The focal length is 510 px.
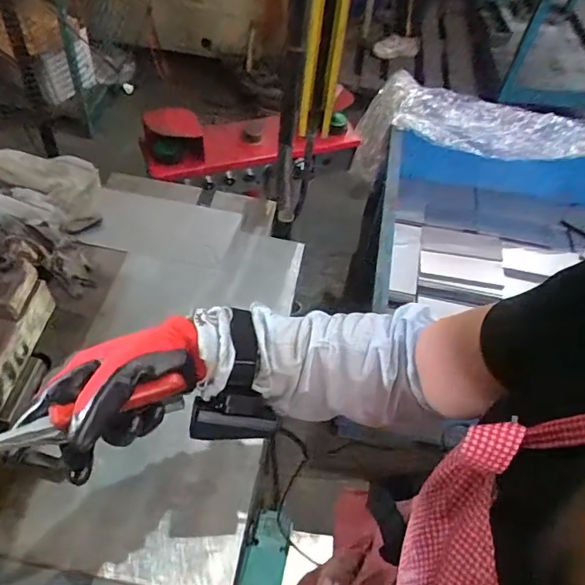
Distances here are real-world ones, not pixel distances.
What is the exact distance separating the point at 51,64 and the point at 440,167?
5.242 ft

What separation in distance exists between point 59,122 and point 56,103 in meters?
0.130

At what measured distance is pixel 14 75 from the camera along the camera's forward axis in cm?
215.7

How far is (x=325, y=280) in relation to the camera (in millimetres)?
2039

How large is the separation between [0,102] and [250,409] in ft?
7.922

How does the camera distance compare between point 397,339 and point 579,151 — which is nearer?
point 397,339

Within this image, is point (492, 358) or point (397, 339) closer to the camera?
point (492, 358)

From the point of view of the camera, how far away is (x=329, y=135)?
137.6 centimetres

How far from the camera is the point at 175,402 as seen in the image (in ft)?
1.395

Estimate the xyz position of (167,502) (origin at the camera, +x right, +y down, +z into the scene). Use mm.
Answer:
(-140, 235, 576)

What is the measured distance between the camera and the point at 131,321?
0.742 metres

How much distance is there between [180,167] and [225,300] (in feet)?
2.133

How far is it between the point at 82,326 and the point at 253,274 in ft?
0.826

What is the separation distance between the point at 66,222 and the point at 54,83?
1.770 meters

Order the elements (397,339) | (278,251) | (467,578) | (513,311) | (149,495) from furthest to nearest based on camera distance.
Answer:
(278,251), (149,495), (397,339), (513,311), (467,578)

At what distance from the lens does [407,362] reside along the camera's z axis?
427mm

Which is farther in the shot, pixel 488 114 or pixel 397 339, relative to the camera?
pixel 488 114

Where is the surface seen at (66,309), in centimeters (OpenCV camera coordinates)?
(-31.5, 2.3, 71.6)

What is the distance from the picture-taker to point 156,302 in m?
0.743

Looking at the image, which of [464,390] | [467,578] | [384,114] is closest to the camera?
[467,578]

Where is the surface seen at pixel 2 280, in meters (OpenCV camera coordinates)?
(-0.295, -0.012, 0.522)

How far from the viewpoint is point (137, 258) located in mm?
759

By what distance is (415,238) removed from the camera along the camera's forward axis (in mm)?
1712
